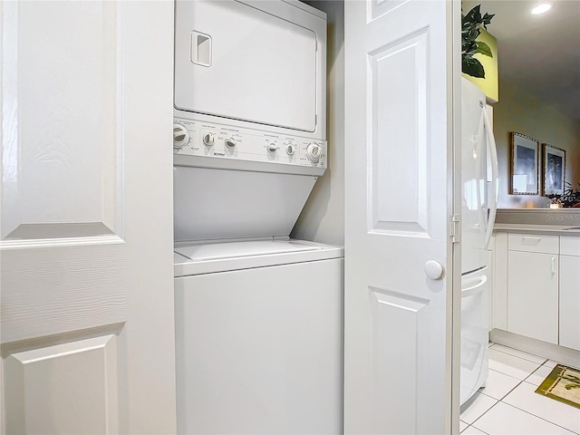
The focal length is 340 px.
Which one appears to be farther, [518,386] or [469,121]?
[518,386]

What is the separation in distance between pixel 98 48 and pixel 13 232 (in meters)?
0.48

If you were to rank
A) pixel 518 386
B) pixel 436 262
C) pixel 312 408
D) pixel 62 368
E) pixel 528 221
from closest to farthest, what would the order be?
pixel 62 368, pixel 436 262, pixel 312 408, pixel 518 386, pixel 528 221

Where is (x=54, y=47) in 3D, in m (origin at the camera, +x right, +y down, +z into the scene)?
(-0.54, -0.39, 0.78)

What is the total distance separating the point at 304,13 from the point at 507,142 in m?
3.03

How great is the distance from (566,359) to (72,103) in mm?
3409

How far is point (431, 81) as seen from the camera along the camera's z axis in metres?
1.08

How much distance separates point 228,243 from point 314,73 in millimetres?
870

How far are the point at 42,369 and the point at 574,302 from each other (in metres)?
3.16

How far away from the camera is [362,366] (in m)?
1.34

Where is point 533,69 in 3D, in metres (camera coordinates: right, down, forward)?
(2.51, -1.53, 3.46)

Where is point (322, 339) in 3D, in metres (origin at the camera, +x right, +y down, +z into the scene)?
(0.13, 0.51, 1.41)

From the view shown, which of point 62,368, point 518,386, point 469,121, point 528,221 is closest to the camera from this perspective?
point 62,368

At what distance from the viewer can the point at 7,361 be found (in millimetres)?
737

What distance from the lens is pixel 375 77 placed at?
4.17ft

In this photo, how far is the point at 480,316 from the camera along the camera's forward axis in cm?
200

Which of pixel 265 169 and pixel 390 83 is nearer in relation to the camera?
pixel 390 83

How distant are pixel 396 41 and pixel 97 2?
0.93 metres

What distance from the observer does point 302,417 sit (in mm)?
1346

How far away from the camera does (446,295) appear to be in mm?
1057

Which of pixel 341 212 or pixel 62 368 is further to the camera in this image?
pixel 341 212

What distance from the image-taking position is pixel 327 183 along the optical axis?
5.36ft

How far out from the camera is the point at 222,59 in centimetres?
127
